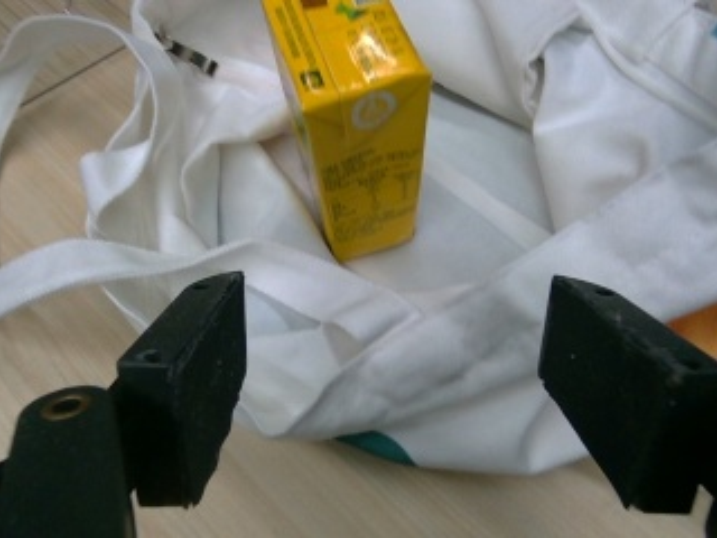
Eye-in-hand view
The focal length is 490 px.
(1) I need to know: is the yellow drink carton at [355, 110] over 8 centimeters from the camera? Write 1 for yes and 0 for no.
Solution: 1
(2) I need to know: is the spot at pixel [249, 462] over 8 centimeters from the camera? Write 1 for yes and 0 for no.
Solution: 1
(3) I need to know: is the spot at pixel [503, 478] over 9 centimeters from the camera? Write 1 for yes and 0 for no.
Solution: 1
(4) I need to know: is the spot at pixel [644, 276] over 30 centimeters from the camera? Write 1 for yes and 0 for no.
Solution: 0
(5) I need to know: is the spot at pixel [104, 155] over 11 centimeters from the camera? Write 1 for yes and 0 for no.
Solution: 1
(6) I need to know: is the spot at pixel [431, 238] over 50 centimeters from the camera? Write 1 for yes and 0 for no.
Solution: 0
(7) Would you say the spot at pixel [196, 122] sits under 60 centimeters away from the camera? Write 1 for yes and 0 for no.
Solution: 1
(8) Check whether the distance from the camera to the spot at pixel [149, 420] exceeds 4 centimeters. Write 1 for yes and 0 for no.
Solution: 1
